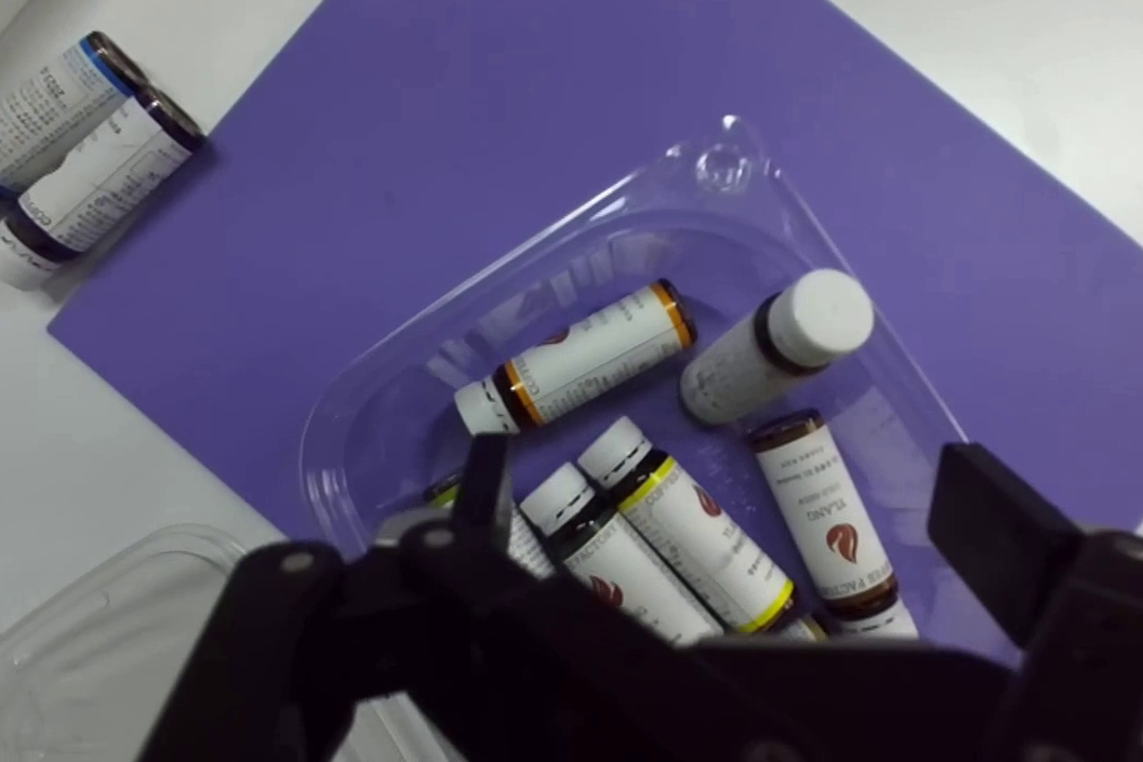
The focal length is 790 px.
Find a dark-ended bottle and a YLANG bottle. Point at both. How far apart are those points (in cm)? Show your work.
Dark-ended bottle: at (104, 178), depth ≈ 25.4 cm
YLANG bottle: at (822, 513), depth ≈ 23.9 cm
Gap across the image ≈ 24.9 cm
Depth gap = 25.4 - 23.9 = 1.5 cm
Total distance = √(gap across the image² + depth gap²) = √(24.9² + 1.5²) = 24.9 cm
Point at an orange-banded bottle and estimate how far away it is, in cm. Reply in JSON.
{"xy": [600, 358], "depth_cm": 24.6}
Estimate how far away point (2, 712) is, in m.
0.270
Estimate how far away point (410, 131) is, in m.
0.274
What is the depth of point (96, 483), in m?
0.273
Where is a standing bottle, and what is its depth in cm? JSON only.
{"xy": [765, 358], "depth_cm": 19.4}
